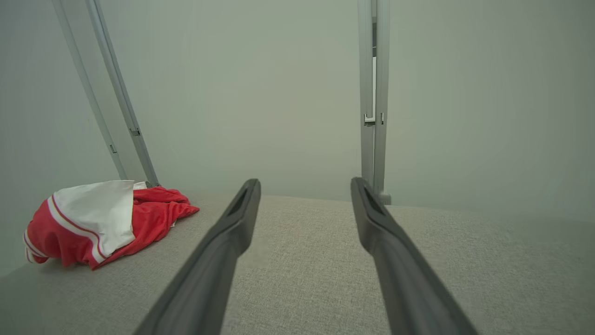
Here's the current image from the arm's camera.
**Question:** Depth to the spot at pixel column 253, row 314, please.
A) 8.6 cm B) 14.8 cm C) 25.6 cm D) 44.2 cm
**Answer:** C) 25.6 cm

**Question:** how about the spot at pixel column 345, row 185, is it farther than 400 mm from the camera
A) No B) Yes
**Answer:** B) Yes

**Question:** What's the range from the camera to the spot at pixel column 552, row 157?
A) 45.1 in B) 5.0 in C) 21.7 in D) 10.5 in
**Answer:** C) 21.7 in

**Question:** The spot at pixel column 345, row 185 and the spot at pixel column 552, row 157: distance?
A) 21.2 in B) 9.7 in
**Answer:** A) 21.2 in

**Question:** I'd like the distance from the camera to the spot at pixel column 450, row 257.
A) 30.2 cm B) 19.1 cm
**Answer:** A) 30.2 cm

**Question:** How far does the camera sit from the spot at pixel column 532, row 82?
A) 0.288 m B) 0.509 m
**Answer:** B) 0.509 m

